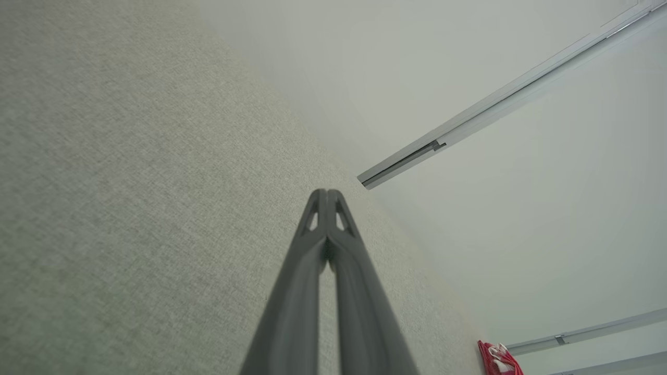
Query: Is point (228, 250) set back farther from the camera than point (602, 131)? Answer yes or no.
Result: No.
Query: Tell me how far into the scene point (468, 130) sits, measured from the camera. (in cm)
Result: 66.4
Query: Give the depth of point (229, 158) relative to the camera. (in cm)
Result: 22.8
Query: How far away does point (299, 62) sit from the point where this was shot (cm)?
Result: 63.9
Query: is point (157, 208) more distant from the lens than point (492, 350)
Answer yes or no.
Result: No.
